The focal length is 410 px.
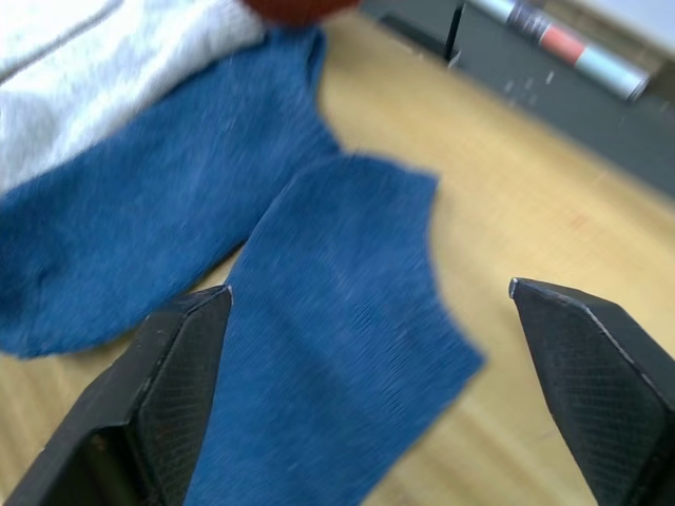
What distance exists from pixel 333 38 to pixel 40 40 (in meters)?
0.155

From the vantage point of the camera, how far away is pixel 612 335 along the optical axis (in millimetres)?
68

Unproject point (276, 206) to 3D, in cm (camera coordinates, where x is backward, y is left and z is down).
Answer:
(-15.4, 2.3, -1.6)

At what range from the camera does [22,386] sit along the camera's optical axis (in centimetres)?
14.4

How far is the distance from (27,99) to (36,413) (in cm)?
14.0

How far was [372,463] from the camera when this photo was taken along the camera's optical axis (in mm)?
121

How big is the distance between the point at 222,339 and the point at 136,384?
39 millimetres

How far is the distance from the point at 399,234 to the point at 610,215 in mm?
72

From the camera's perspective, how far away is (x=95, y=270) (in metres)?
0.153

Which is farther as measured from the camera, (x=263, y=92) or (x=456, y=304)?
(x=263, y=92)

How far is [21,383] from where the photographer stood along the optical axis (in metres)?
0.145

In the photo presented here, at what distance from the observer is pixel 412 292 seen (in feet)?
0.453

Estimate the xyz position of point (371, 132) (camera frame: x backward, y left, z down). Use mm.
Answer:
(-168, -14, -47)

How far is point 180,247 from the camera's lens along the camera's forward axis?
0.510 feet

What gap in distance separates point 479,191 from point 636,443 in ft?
0.337

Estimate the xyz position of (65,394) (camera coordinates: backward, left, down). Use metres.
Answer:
(-0.141, 0.094, 0.050)

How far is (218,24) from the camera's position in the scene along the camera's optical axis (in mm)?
195

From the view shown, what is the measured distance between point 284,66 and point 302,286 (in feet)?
0.341

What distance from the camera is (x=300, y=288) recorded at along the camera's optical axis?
14.5 cm
